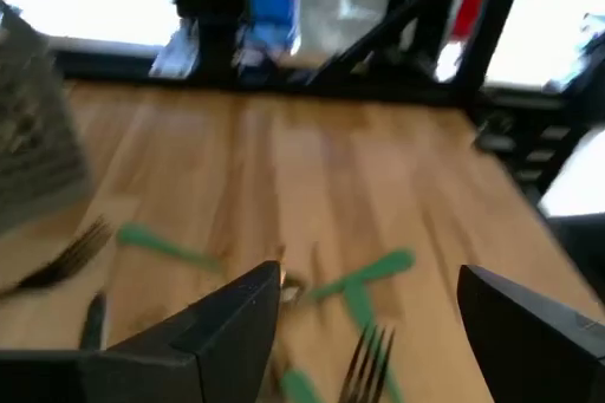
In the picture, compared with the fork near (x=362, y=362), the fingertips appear higher.
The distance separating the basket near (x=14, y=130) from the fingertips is 0.32m.
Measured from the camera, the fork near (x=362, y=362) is 0.27m away.
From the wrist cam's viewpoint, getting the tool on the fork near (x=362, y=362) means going down.
